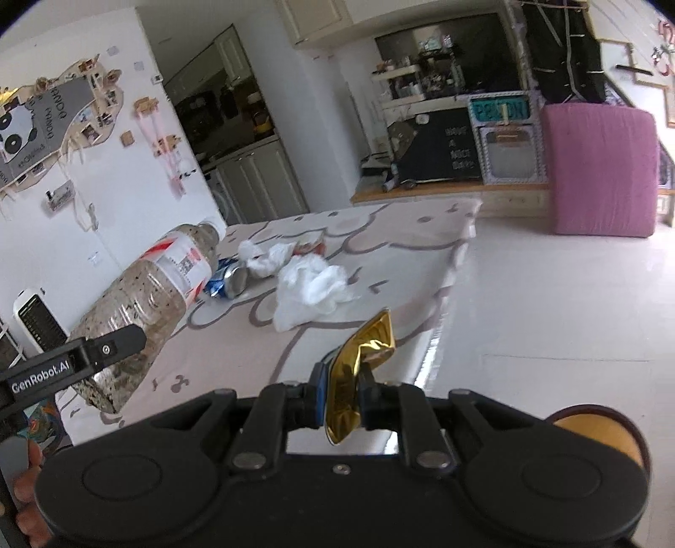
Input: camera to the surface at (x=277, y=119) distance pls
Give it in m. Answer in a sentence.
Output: Its depth is about 2.16 m.
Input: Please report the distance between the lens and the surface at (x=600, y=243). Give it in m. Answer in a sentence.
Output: Its depth is about 1.37 m.
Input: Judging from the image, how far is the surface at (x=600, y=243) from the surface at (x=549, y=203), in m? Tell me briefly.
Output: Around 0.40 m, point to point.
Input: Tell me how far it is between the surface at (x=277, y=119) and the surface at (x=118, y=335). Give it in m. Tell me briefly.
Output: approx 2.49 m
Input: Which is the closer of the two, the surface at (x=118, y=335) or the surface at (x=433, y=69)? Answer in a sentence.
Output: The surface at (x=118, y=335) sits closer.
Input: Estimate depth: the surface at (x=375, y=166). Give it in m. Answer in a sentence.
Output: I'd estimate 2.36 m.
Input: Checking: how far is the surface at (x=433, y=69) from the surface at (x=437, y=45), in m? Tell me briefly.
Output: About 0.20 m, straight-line.
